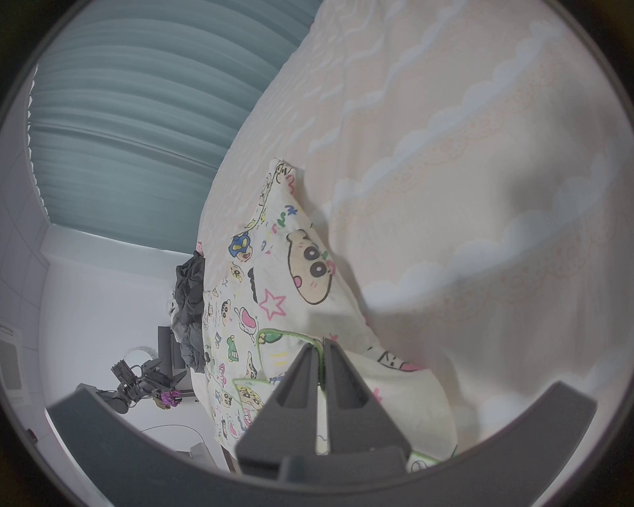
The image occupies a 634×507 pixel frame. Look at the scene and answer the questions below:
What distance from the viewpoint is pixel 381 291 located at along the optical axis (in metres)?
0.098

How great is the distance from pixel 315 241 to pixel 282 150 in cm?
19.9

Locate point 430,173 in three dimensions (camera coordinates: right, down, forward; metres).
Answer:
(0.065, -0.045, 0.082)

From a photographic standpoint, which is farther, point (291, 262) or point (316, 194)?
point (316, 194)

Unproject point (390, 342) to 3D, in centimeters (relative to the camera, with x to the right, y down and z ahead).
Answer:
(4.3, 5.1, 8.8)

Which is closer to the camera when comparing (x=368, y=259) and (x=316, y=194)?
(x=368, y=259)

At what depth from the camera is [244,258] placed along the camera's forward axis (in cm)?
22.2

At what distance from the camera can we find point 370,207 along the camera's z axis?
111 millimetres

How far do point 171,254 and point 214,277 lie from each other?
2.440 metres

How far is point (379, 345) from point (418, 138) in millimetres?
129

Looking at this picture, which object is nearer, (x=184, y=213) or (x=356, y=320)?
(x=356, y=320)

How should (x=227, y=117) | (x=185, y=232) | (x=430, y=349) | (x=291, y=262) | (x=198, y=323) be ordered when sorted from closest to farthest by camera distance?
1. (x=430, y=349)
2. (x=291, y=262)
3. (x=198, y=323)
4. (x=227, y=117)
5. (x=185, y=232)

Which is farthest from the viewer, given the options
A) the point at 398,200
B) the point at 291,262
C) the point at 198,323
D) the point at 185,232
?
the point at 185,232

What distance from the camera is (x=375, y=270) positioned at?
10.3cm

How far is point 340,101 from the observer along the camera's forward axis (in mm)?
144

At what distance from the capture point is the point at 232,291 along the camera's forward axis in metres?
0.278

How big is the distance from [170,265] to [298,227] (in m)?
2.831

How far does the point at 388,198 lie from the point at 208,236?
2.620 feet

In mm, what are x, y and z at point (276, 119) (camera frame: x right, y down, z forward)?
(-91, -304, 323)

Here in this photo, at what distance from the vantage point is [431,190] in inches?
3.19

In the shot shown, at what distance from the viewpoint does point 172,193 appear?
136.6 cm

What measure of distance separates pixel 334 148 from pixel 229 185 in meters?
0.524

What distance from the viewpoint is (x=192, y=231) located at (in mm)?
1939
